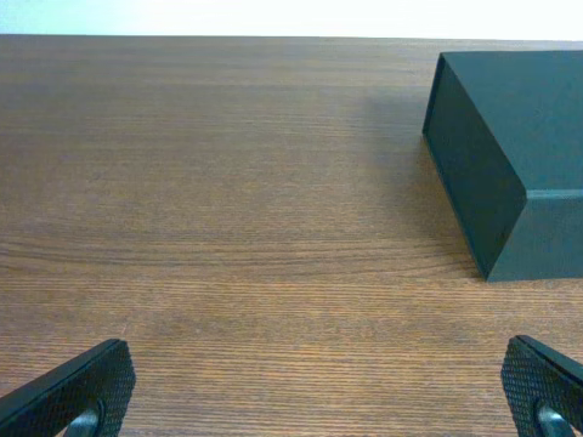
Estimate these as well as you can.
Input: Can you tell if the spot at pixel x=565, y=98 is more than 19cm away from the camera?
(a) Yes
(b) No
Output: a
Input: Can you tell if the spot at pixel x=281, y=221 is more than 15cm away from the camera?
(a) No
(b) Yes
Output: b
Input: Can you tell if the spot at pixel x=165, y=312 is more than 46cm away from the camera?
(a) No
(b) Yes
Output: a
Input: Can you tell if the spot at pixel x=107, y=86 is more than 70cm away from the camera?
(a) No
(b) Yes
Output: a
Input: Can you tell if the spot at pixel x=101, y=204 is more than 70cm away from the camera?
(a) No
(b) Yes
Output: a
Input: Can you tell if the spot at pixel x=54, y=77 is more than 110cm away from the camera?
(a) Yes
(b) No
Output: b
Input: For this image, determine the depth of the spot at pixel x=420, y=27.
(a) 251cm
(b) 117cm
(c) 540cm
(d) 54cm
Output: d
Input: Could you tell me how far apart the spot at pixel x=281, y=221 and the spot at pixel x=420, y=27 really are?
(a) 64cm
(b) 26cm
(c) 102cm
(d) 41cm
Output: d
